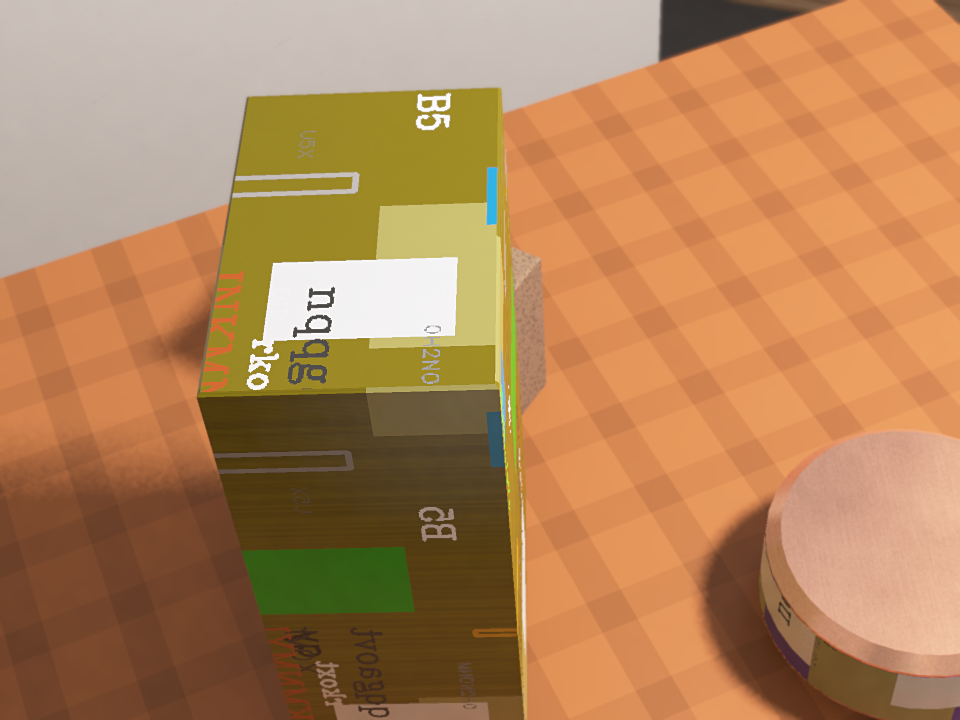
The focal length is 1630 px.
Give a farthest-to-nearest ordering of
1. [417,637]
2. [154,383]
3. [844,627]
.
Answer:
[154,383] > [844,627] > [417,637]

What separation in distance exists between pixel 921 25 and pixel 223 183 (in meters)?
0.423

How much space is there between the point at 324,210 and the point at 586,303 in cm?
21.5

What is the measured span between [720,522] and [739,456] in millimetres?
27

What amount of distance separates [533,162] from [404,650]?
0.262m

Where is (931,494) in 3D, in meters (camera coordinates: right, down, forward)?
(0.131, 0.039, 0.472)

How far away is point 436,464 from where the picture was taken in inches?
14.12

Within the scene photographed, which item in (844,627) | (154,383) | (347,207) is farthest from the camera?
(154,383)

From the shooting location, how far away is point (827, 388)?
0.546 meters

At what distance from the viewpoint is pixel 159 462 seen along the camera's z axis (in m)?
0.541

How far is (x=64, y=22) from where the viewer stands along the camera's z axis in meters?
0.820

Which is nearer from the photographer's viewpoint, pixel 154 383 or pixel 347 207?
pixel 347 207

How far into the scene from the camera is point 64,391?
22.22 inches

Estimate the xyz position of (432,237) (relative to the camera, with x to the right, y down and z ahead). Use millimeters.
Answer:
(-11, -28, 369)

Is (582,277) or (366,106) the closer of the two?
(366,106)

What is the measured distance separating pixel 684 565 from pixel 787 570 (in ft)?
0.164

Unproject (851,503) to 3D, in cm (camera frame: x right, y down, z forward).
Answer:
(10.7, 4.2, 47.2)

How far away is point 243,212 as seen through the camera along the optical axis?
0.378 meters

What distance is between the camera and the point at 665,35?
6.186ft

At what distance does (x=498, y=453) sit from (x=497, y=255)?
1.75 inches

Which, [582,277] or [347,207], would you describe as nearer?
[347,207]

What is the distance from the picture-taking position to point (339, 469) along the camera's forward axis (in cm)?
36.0

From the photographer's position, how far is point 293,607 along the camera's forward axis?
403mm
